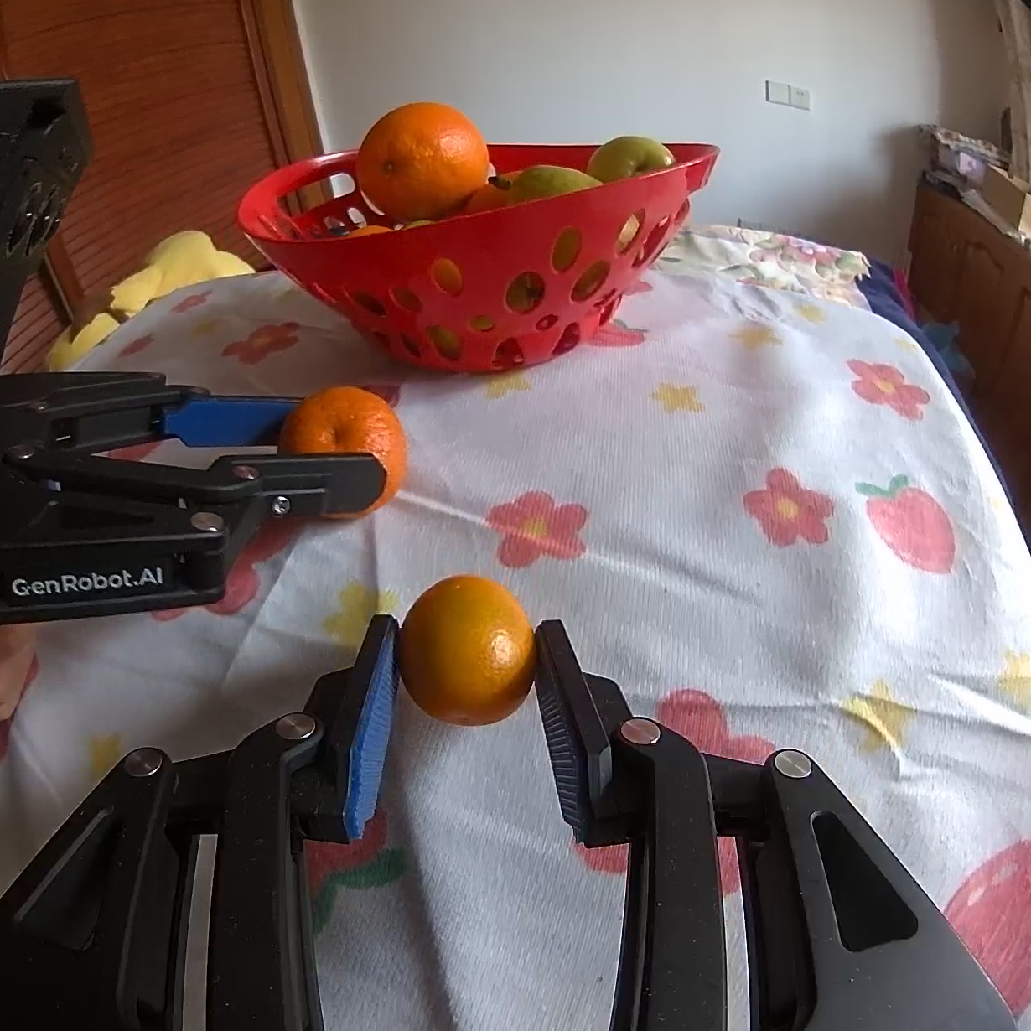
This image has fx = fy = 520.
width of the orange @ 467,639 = 3 cm
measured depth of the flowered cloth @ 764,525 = 16 cm
